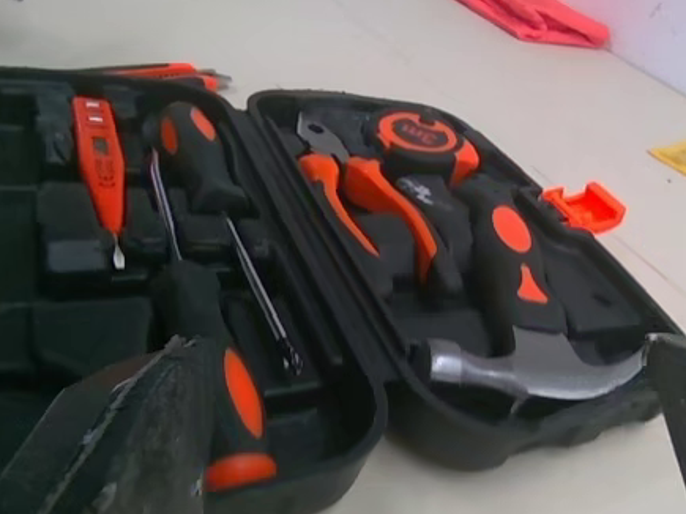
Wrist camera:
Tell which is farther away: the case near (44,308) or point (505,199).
point (505,199)
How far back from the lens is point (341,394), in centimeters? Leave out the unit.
20.1
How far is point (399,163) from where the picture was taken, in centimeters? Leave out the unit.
33.9
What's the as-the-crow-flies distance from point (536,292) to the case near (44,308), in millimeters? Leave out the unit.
182
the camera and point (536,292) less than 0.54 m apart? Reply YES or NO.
YES.
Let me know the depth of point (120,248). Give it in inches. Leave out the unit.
9.3
